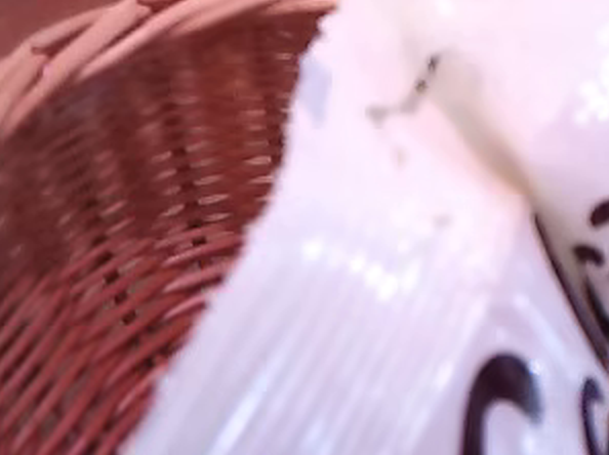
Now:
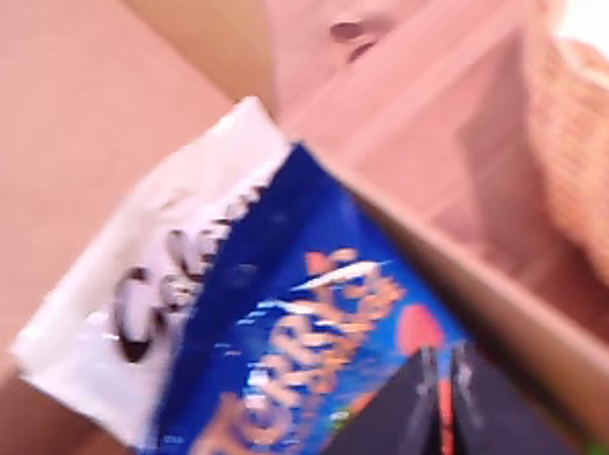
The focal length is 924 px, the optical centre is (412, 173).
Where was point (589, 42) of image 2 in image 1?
out of view
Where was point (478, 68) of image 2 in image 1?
out of view
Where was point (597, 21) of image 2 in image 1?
out of view
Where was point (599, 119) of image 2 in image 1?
out of view
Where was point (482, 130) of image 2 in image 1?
out of view
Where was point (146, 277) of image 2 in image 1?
out of view
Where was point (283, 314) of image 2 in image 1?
out of view
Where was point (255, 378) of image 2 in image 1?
out of view
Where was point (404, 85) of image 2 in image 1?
out of view
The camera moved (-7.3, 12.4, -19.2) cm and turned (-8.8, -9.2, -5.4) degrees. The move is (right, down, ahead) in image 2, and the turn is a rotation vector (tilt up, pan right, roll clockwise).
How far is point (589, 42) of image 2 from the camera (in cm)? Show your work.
Match in image 1: out of view, so can't triangulate
Estimated depth ≈ 28.1 cm
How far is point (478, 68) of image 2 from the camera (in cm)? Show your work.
Match in image 1: out of view, so can't triangulate
Estimated depth ≈ 43.9 cm
